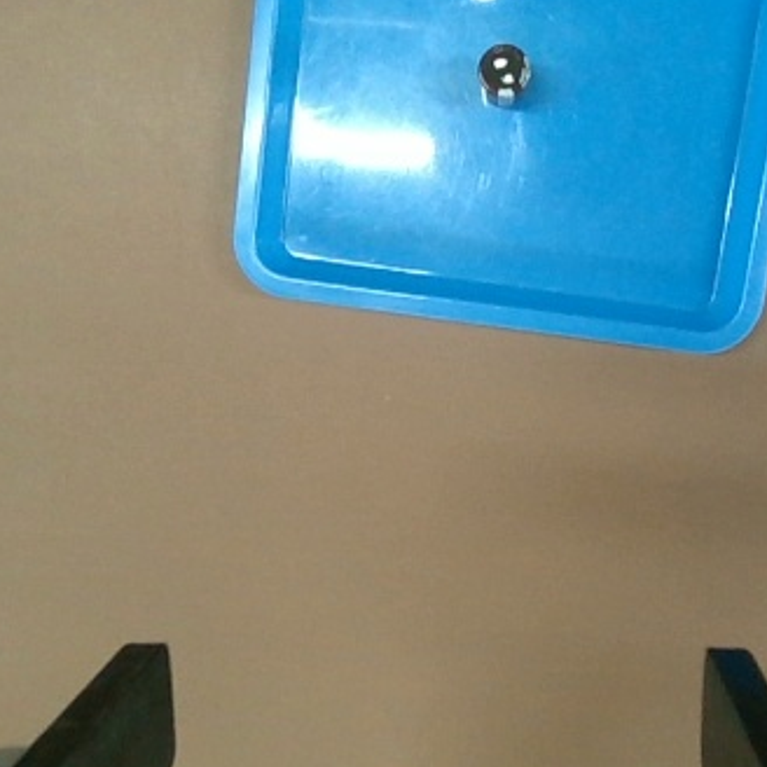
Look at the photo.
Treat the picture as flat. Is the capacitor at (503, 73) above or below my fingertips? In the picture, the capacitor at (503, 73) is above the fingertips.
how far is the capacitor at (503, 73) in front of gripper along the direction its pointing I'd say 37.8 centimeters.
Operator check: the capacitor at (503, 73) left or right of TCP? Right.
